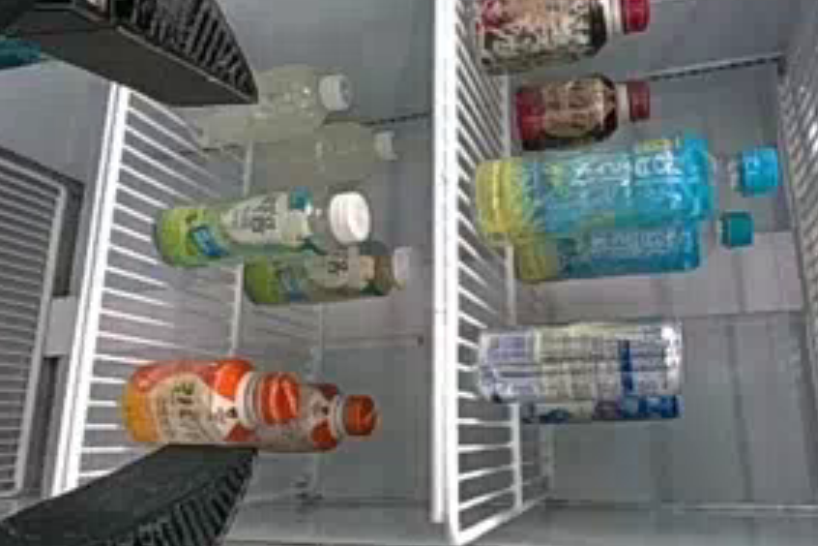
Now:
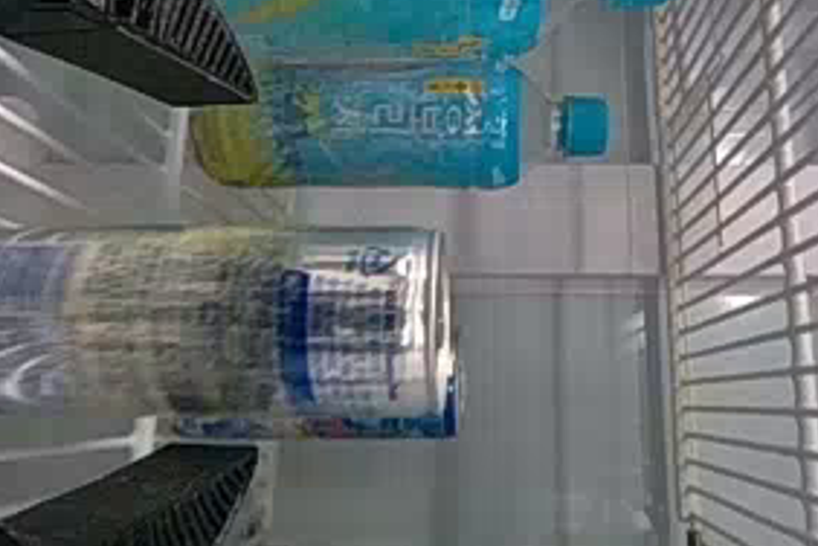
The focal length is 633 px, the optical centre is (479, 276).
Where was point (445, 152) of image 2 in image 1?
[655, 256]
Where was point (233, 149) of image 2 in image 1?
[536, 264]
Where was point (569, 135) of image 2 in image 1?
[729, 236]
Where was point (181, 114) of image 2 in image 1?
[509, 250]
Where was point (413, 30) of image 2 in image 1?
[652, 225]
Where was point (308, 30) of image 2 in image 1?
[605, 230]
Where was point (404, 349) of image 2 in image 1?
[670, 367]
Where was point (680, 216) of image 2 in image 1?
[815, 267]
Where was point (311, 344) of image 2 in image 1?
[633, 368]
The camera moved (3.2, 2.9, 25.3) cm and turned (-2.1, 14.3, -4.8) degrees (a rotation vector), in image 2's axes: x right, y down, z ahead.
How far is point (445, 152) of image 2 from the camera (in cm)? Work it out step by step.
Match in image 1: (655, 256)
Lens distortion: small
Without the rotation = (655, 256) rotated by (2.1, -14.3, 4.8) degrees = (495, 242)
Shift in y = 242 - 152 = 90 px
Pixels from centre = 242 - 276 = -34 px
Depth = (focal length × move down - pixels from centre × move ahead) / shift = (633 × 2.9 - (-34) × 25.3) / 90 = (1835.7 - (-860.2)) / 90 = 2695.9 / 90 = 30.0 cm
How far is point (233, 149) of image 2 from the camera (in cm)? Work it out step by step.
Match in image 1: (536, 264)
Lens distortion: small
Without the rotation = (536, 264) rotated by (2.1, -14.3, 4.8) degrees = (379, 239)
Shift in x = 379 - 233 = 146 px
Pixels from centre = 379 - 479 = -100 px
Depth = (focal length × move right - pixels from centre × move ahead) / shift = (633 × 3.2 - (-100) × 25.3) / 146 = (2025.6 - (-2530)) / 146 = 4555.6 / 146 = 31.2 cm
